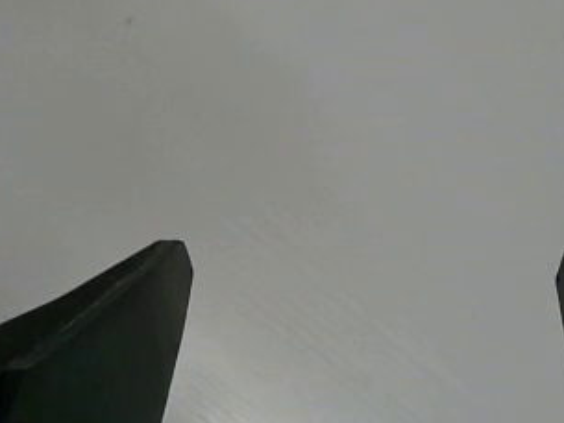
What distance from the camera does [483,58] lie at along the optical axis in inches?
18.46

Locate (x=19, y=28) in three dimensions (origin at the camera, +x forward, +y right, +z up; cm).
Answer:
(39.0, -13.4, 9.5)

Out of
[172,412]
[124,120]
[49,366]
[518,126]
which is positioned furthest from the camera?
[518,126]

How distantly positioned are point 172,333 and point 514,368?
315 millimetres

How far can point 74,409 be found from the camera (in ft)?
0.337

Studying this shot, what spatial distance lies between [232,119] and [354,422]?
174mm

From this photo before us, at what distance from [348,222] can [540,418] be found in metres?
0.158

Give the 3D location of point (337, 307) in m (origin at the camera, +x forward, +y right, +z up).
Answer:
(0.394, 0.030, -0.051)

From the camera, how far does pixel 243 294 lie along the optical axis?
383mm

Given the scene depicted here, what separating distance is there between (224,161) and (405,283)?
0.121 m

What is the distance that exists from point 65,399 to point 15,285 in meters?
0.273

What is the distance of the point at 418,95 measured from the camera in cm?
44.6

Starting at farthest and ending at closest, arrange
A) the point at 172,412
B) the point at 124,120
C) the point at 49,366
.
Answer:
the point at 124,120, the point at 172,412, the point at 49,366

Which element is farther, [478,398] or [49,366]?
[478,398]

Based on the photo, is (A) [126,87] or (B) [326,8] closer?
(A) [126,87]

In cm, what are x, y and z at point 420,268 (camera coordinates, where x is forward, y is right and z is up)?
(41.3, 7.9, -3.3)

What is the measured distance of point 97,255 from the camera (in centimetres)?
36.9

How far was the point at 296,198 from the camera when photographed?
0.405m

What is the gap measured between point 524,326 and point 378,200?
11.5 centimetres

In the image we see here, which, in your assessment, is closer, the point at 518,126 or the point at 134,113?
the point at 134,113

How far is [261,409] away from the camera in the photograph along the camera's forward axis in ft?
1.212

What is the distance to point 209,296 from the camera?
37.8 cm

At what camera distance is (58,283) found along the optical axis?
361mm
